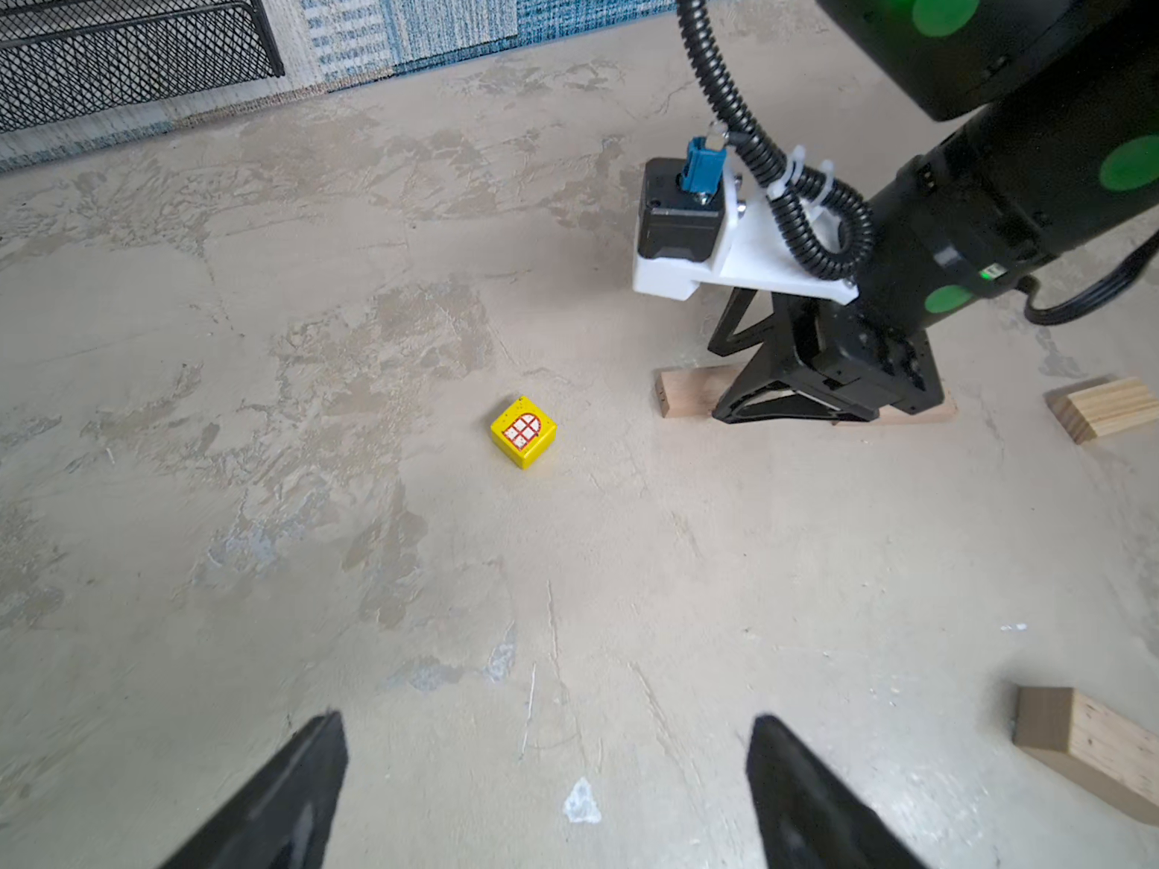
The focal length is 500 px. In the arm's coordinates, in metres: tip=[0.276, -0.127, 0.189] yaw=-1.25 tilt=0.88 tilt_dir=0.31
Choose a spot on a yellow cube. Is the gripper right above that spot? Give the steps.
Yellow cube: at (523, 431)
Spot straight below the gripper: (536, 664)
Gap right in the picture ~ -0.008 m
Gap up in the picture ~ 0.116 m
Picture right, in the arm's axes = (cos(yaw), sin(yaw)) = (cos(-1.25), sin(-1.25)) = (0.315, -0.949)
Picture up, in the arm's axes = (-sin(yaw), cos(yaw)) = (0.949, 0.315)
Move = gap right * picture right + gap up * picture up = -0.008 * (0.315, -0.949) + 0.116 * (0.949, 0.315) = (0.108, 0.044) m
New position = tip + move = (0.276, -0.127) + (0.108, 0.044) = (0.384, -0.083) m
Distance to move = sqrt(0.108**2 + 0.044**2) = 0.117 m
Lined up (within 0.02 m)? 0.117 >= 0.02, so no
